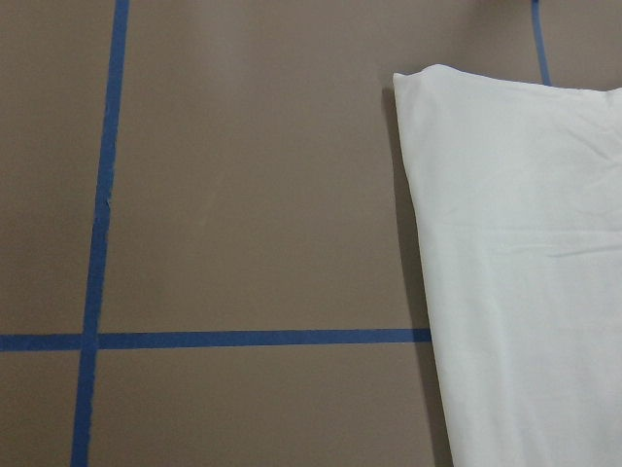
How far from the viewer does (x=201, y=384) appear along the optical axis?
0.291 meters

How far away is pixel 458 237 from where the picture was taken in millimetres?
372

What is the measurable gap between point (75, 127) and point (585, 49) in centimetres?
49.9

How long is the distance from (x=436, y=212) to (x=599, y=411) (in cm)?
20.6

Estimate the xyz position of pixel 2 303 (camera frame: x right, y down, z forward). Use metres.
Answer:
(-0.187, 0.040, 0.273)

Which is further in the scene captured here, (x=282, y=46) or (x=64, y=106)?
(x=282, y=46)

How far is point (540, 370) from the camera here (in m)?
0.360

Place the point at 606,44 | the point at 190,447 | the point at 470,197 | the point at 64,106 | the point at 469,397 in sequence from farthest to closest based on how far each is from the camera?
the point at 606,44 > the point at 470,197 > the point at 469,397 > the point at 64,106 > the point at 190,447

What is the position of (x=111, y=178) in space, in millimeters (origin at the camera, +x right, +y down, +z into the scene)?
(-137, -39, 309)

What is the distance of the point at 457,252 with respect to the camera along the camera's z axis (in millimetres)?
368

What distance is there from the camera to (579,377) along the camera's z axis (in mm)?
367

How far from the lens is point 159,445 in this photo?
0.906 feet

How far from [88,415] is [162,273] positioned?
9.5 cm

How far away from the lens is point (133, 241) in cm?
30.3

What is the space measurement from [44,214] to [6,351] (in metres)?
0.087

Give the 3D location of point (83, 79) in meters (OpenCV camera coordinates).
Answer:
(-0.163, -0.112, 0.322)

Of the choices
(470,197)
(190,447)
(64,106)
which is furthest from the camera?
(470,197)

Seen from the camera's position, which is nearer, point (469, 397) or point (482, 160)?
point (469, 397)

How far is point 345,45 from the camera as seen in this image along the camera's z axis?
0.392m

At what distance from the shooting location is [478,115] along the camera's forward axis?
0.412m

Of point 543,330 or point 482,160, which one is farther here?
point 482,160

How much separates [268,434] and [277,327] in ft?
0.225

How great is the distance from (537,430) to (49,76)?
0.443m
